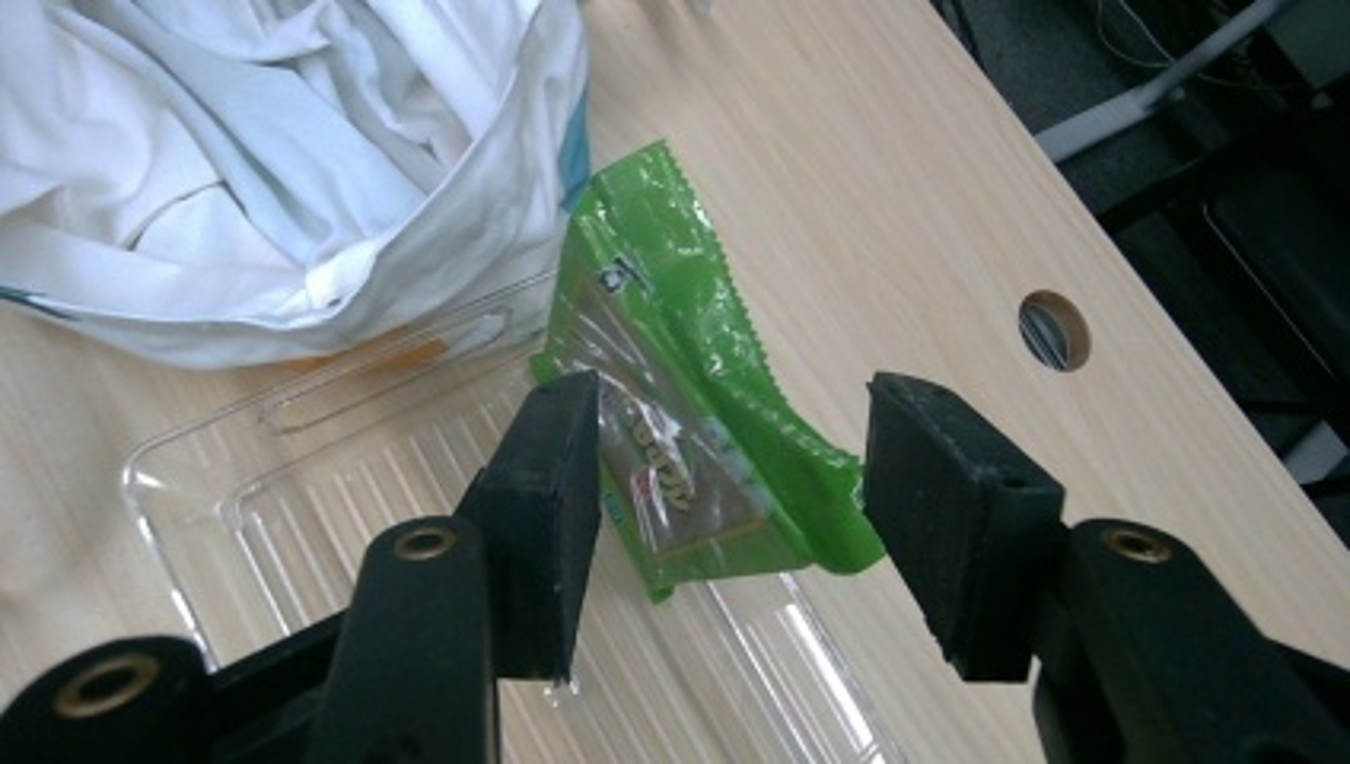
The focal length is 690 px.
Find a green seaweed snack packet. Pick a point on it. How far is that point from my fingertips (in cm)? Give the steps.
Where the fingertips would meet: pixel (728, 422), depth ≈ 11.2 cm
Green seaweed snack packet: pixel (733, 491), depth ≈ 17.6 cm
Forward = object depth − fingertip depth = 17.6 − 11.2 = 6.4 cm
Right of the fingertips ≈ 0.6 cm
Down from the fingertips ≈ 2.2 cm
Distance = √(forward² + right² + down²) = √(6.4² + 0.6² + 2.2²) = 6.8 cm
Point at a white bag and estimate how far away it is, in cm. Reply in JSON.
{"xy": [294, 167], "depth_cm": 27.9}
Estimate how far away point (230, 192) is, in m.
0.278
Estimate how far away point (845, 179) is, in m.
0.381
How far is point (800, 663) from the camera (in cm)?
29.5
